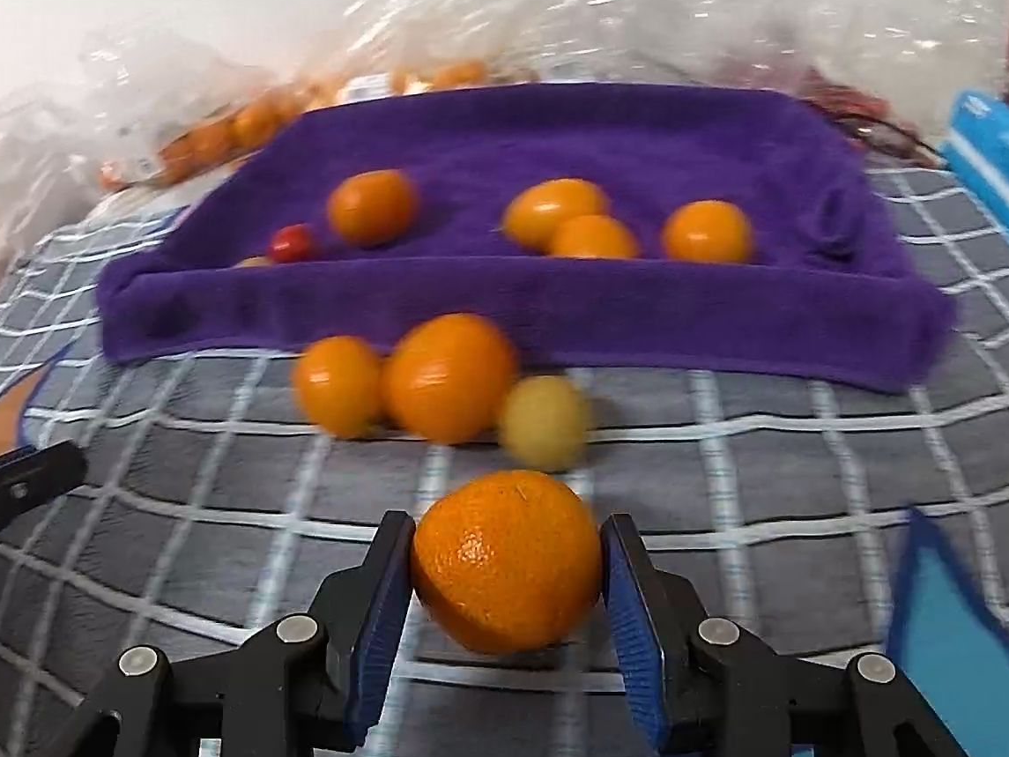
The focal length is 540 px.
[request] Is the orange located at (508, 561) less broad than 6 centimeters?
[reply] Yes.
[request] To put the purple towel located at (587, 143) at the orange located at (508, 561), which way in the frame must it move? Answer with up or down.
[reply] Down.
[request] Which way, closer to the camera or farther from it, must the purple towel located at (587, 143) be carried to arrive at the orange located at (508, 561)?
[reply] Closer.
